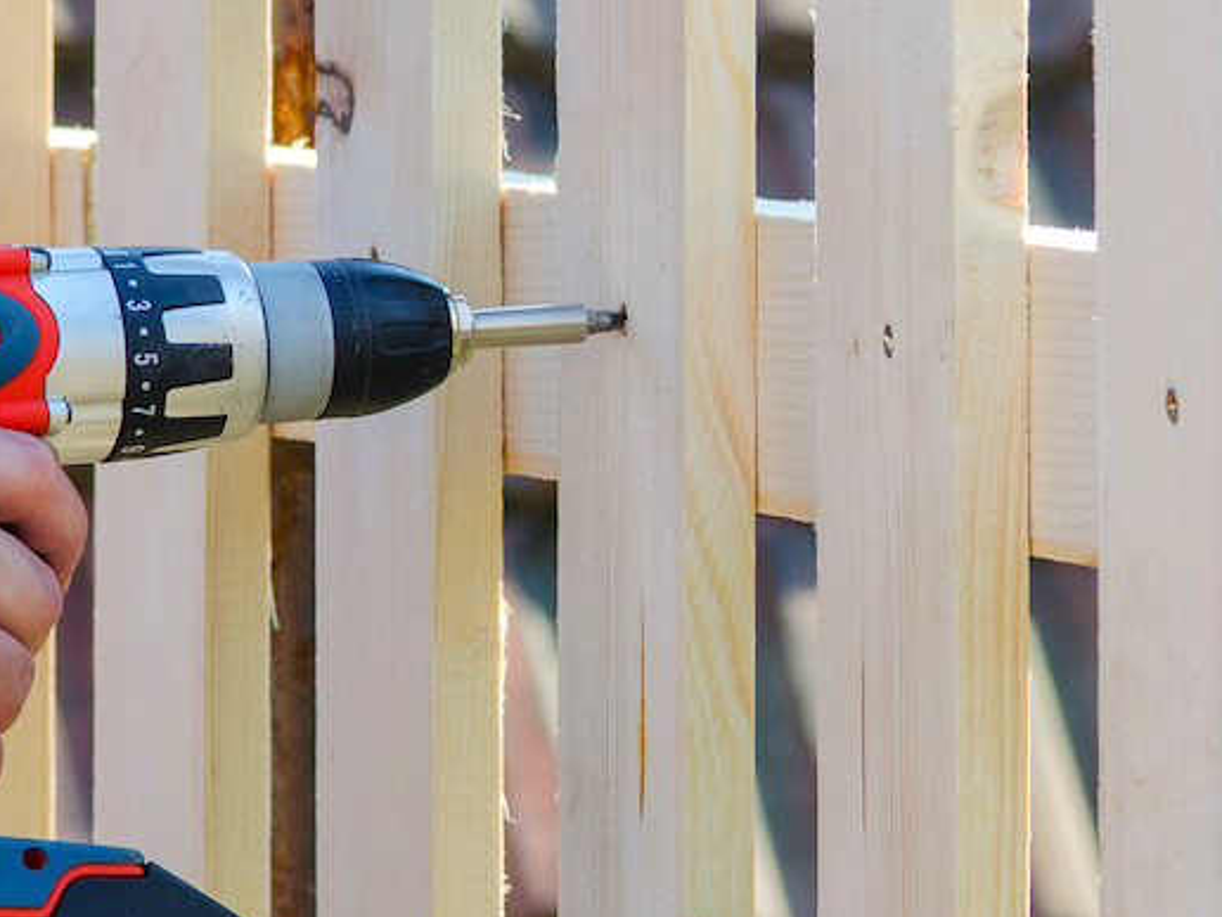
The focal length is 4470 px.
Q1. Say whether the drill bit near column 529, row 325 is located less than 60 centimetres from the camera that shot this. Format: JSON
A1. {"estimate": false}

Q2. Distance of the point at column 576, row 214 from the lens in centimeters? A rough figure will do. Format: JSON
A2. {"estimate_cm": 117}

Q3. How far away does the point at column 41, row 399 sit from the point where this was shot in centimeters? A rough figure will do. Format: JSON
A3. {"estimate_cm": 114}

